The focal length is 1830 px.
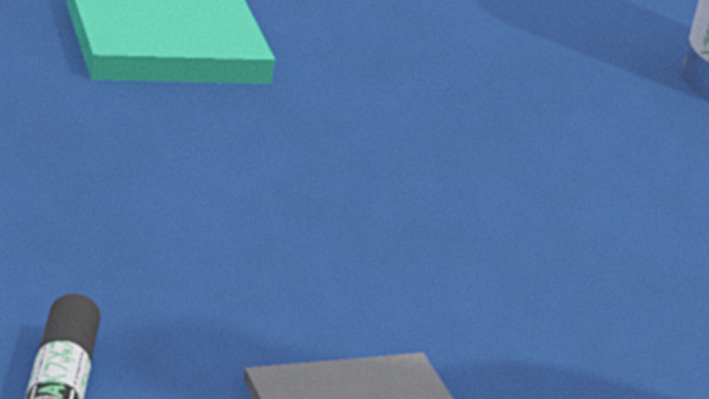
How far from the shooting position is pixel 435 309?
0.560m

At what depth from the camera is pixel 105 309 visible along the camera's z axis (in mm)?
533

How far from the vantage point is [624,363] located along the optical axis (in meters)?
0.549

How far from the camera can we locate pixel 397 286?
0.568 m
